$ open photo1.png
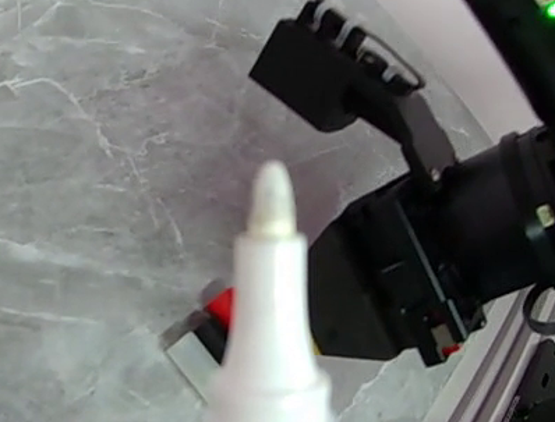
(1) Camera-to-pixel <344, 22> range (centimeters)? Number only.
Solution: 23.6
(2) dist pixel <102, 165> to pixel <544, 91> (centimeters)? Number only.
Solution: 21.2
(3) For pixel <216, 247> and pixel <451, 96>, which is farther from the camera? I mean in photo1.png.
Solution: pixel <451, 96>
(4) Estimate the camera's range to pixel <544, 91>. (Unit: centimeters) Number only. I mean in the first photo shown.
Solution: 16.6
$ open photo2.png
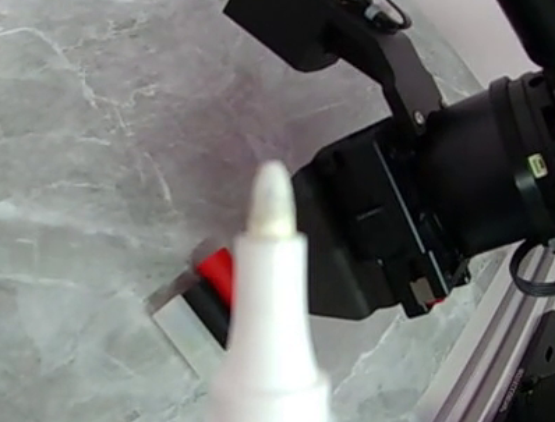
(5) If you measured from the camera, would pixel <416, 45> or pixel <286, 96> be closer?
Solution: pixel <286, 96>
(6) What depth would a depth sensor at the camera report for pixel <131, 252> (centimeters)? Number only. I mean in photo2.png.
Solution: 25.0
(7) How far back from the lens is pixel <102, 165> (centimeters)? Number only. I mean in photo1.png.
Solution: 29.0
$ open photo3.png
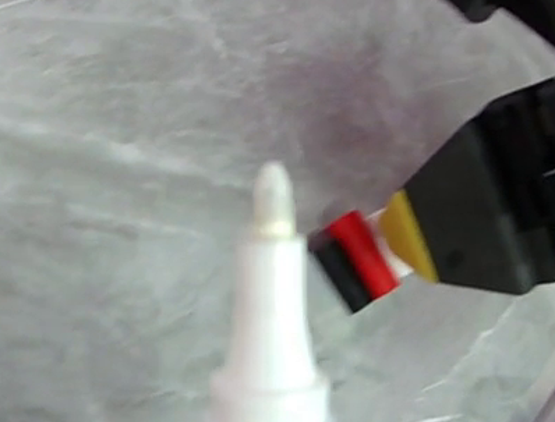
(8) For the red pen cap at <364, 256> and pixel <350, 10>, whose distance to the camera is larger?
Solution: pixel <350, 10>
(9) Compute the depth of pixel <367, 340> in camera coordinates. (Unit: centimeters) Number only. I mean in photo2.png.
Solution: 30.4
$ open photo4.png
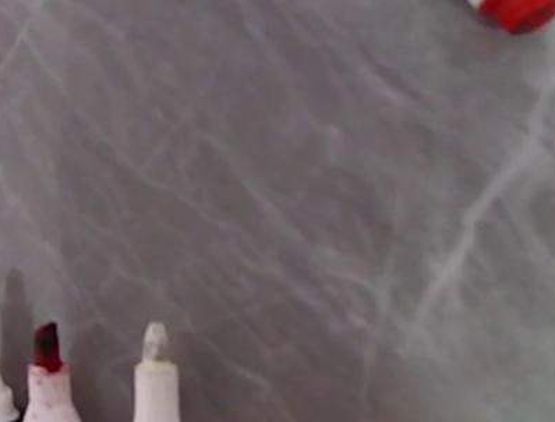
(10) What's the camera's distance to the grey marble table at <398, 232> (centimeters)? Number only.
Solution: 9.3
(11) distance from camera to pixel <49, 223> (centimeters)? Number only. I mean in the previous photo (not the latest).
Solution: 20.4
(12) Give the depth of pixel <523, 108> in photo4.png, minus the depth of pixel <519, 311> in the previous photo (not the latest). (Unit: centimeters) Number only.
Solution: -20.7
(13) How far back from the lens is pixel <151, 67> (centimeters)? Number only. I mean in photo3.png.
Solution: 25.0
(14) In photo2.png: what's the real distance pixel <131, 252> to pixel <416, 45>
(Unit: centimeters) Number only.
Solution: 33.5
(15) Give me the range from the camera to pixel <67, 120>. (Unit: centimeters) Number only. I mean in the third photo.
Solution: 22.3
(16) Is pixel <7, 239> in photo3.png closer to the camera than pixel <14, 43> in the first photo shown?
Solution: Yes.
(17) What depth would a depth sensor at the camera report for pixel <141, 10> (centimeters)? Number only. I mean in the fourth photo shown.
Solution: 10.1
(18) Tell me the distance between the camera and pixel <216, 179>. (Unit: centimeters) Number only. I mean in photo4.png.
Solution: 9.8
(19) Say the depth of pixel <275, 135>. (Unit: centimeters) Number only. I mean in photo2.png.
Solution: 33.0
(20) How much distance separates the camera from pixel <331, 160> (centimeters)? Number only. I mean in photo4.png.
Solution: 9.5
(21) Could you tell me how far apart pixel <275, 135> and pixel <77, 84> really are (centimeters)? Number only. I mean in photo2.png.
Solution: 11.5
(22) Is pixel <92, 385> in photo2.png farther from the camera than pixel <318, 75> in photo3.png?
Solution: No.
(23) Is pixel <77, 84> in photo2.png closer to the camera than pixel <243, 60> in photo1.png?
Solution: Yes.
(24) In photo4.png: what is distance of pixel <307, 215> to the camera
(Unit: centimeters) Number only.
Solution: 9.5
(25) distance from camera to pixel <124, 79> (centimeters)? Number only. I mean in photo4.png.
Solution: 10.1
